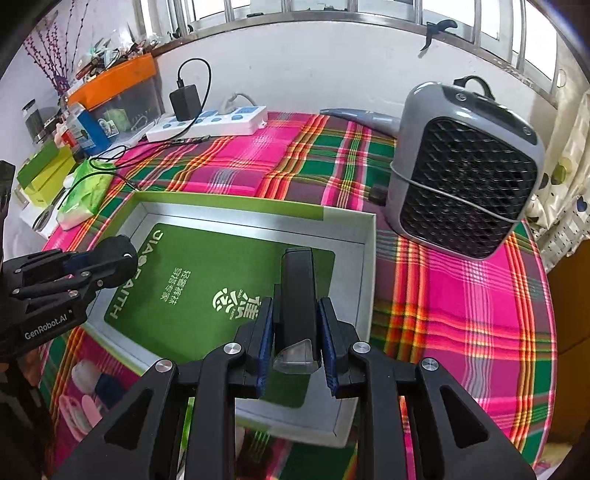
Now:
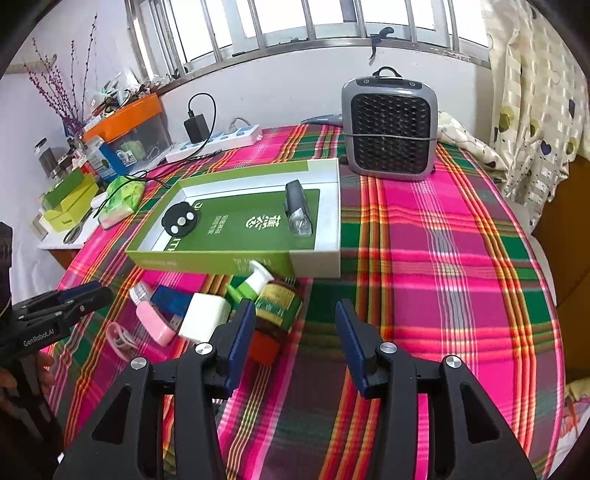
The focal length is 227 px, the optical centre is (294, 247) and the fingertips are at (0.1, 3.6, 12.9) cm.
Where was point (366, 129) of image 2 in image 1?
[437, 180]
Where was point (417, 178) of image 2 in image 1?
[475, 260]
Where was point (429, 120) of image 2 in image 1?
[528, 195]
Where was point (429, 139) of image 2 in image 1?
[516, 222]
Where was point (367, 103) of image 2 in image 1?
[455, 139]
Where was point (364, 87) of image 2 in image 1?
[454, 107]
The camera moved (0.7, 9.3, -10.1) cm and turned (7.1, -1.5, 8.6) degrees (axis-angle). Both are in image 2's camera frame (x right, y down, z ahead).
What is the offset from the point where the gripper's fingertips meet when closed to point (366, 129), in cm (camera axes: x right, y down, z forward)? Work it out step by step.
Match in image 1: (437, 180)
Lens distortion: large, but it has little effect on this depth
With the camera's turn undone = (437, 180) rotated by (-7.1, 1.5, -8.6) degrees = (431, 188)
Disparity in x = 431 - 366 = 65 px
Pixels from centre = 431 - 294 = 137 px
Depth = (focal length * move right - pixels from centre * move ahead) / disparity = (227 * 0.7 - 137 * (-10.1)) / 65 = (158.9 - (-1383.7)) / 65 = 1542.6 / 65 = 23.7 cm
Right of the camera ≈ 8.7 cm
Down from the camera ≈ -14.3 cm
From the fingertips = (right, down, depth) - fingertips = (8.7, -14.3, 23.7) - (0.1, 3.6, 12.9) = (8.6, -17.9, 10.8) cm
Is that point where the fingertips would close? no
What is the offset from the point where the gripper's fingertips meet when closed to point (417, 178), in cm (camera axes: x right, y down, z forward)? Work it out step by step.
Match in image 1: (475, 260)
Lens distortion: too large to triangulate
Depth by eye ≈ 24.9 cm
Right of the camera ≈ 15.7 cm
Down from the camera ≈ -8.9 cm
From the fingertips = (right, down, depth) - fingertips = (15.7, -8.9, 24.9) - (0.1, 3.6, 12.9) = (15.6, -12.5, 12.0) cm
Is that point where the fingertips would close? no
